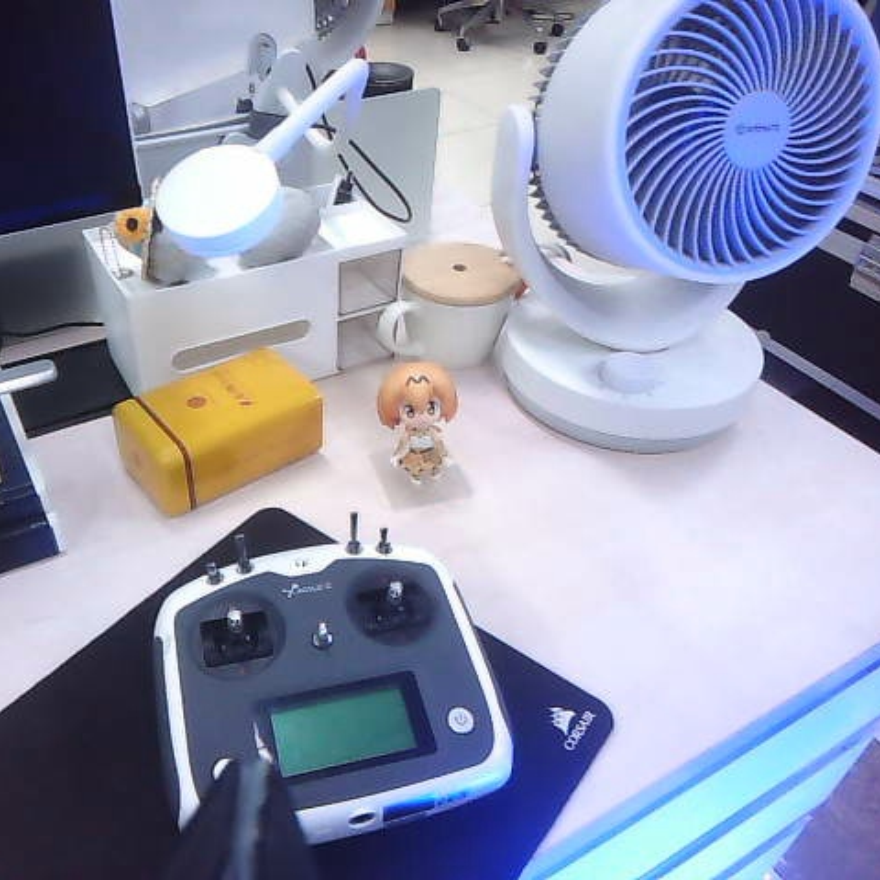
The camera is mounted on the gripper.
the yellow box span across (cm) ... 9.2
front-most of the grey controller, the yellow box ... grey controller
est. length of the yellow box (cm) ... 15.3
